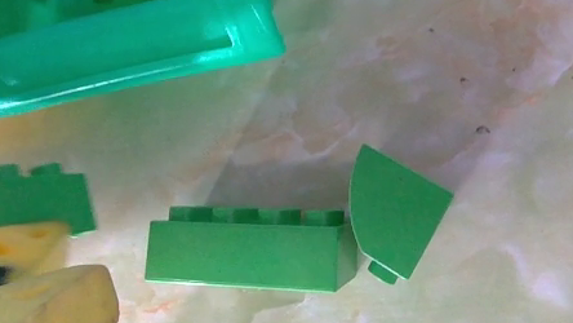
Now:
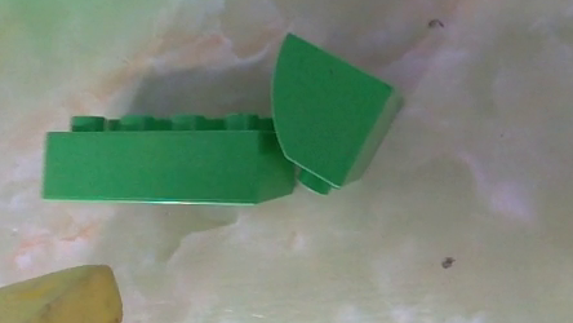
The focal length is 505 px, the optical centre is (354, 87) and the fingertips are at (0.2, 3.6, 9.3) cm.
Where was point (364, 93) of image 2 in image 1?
[428, 198]
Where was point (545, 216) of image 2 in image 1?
out of view
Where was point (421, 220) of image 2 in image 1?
[471, 305]
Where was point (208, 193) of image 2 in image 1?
[291, 281]
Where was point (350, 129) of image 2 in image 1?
[417, 230]
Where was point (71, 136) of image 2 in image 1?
[171, 225]
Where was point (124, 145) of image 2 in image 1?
[217, 235]
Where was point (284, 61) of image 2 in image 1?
[360, 169]
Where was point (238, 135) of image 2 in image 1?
[318, 230]
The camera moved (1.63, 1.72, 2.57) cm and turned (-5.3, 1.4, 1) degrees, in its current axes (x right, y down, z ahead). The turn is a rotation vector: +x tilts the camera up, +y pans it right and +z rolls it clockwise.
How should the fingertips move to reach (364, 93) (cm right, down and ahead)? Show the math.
Match in image 1: (428, 198)
Lens distortion: small
Corrected for the turn = (428, 198) rotated by (5.3, -1.4, -1) degrees = (416, 148)
Shift in y = 148 − 93 = 55 px
Pixels from centre = 148 − 87 = 61 px
Depth = (focal length × move down − pixels from centre × move ahead) ÷ shift = (505 × 1.72 − 61 × 2.57) ÷ 55 = (868.6 − 156.77) ÷ 55 = 711.83 ÷ 55 = 12.9 cm
Right of the camera = (x − centre x) × depth ÷ focal length = (364 − 354) × 12.9 ÷ 505 = 0.3 cm
Down from the camera = (y − centre y) × depth ÷ focal length = (93 − 87) × 12.9 ÷ 505 = 0.2 cm
From the fingertips = (right, down, depth) − fingertips = (0.3, 0.2, 12.9) − (0.2, 3.6, 9.3) = (0.1, -3.4, 3.6) cm
Is that point where the fingertips would close? no
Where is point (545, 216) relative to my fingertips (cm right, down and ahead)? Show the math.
Match in image 1: out of view, so can't triangulate
Estimated depth ≈ 14.5 cm
Right of the camera = (x − centre x) × depth ÷ focal length = (545 − 354) × 14.5 ÷ 505 = 5.5 cm
Down from the camera = (y − centre y) × depth ÷ focal length = (216 − 87) × 14.5 ÷ 505 = 3.7 cm
From the fingertips = (right, down, depth) − fingertips = (5.5, 3.7, 14.5) − (0.2, 3.6, 9.3) = (5.3, 0.1, 5.2) cm
Is that point where the fingertips would close? no
